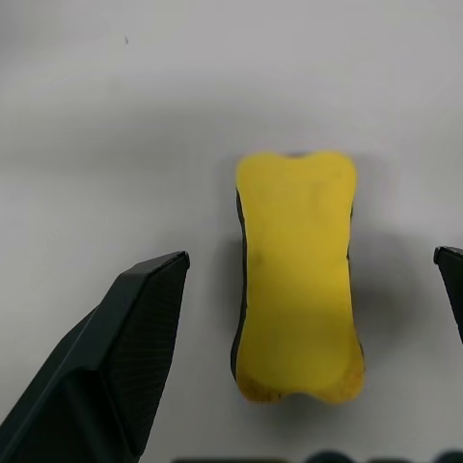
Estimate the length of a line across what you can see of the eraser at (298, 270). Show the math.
True size ≈ 6.6 cm
Opposite edges: (298, 156), (298, 393)
Size in the image = 393 - 156 = 237 px
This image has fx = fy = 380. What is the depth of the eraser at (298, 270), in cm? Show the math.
Depth = focal length × true size / size in the image = 380 × 6.6 / 237 = 10.6 cm
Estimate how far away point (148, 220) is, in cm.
13.1
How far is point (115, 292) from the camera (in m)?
0.071
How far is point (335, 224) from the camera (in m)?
0.110
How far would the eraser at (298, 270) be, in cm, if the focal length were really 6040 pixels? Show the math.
Depth = focal length × true size / size in the image = 6040 × 6.6 / 237 = 168.2 cm
